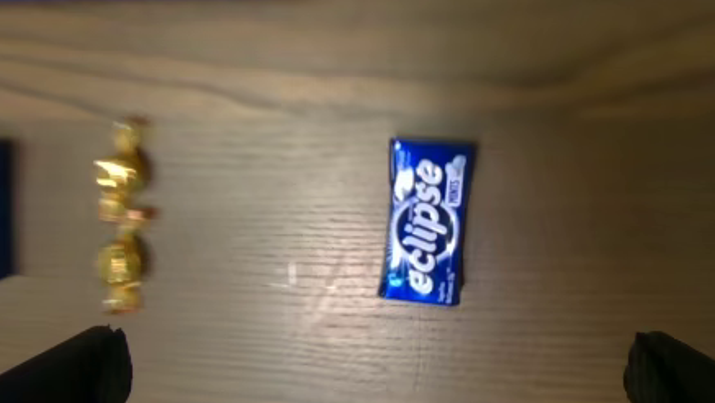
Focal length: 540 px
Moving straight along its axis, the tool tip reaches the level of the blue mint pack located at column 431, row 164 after 14.6 centimetres.
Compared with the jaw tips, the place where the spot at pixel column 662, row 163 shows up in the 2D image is higher.
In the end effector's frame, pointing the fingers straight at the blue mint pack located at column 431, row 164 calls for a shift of 1.9 centimetres right and 4.3 centimetres down.
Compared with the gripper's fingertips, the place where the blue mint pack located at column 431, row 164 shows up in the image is higher.
